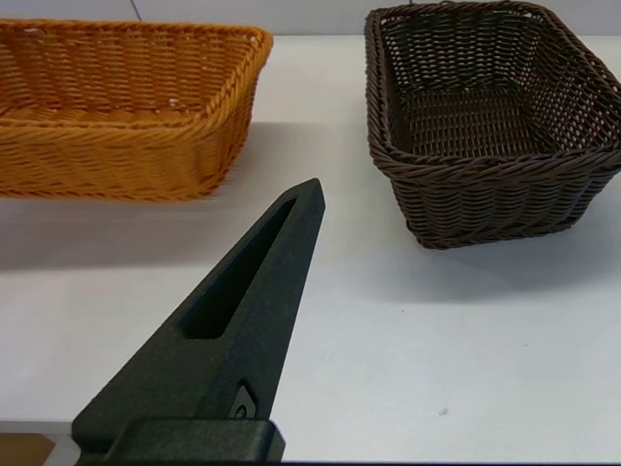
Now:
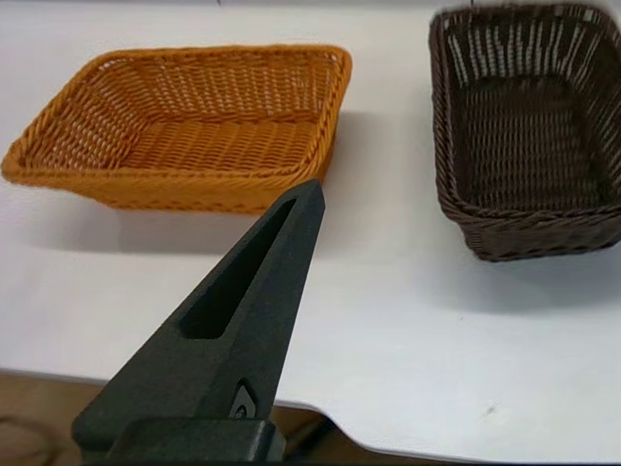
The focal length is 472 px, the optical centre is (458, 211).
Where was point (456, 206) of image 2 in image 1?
[390, 156]
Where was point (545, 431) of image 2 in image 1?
[513, 431]
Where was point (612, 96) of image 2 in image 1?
[559, 77]
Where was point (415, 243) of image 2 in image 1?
[348, 235]
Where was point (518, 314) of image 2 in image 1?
[471, 300]
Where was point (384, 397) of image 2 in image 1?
[300, 407]
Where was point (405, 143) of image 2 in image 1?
[339, 144]
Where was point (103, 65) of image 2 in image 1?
out of view
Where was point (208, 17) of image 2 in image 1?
hidden
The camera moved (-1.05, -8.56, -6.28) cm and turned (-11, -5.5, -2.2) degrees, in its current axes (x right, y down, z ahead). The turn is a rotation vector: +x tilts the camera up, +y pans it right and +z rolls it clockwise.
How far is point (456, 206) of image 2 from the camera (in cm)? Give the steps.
In image 1: (390, 156)
Lens distortion: small
Without the rotation = (390, 156) rotated by (11, 5.5, 2.2) degrees = (438, 60)
Shift in y = 60 − 206 = -146 px
Pixels from centre = 60 − 211 = -151 px
Depth = (focal length × move down − pixels from centre × move ahead) / shift = (472 × (-8.56) − (-151) × (-6.28)) / (-146) = (-4040.32 − 948.28) / (-146) = -4988.6 / (-146) = 34.2 cm
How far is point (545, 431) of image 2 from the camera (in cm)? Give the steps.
In image 1: (513, 431)
Lens distortion: small
Without the rotation = (513, 431) rotated by (11, 5.5, 2.2) degrees = (548, 334)
Shift in y = 334 − 431 = -97 px
Pixels from centre = 334 − 211 = 123 px
Depth = (focal length × move down − pixels from centre × move ahead) / shift = (472 × (-8.56) − 123 × (-6.28)) / (-97) = (-4040.32 − (-772.44)) / (-97) = -3267.88 / (-97) = 33.7 cm
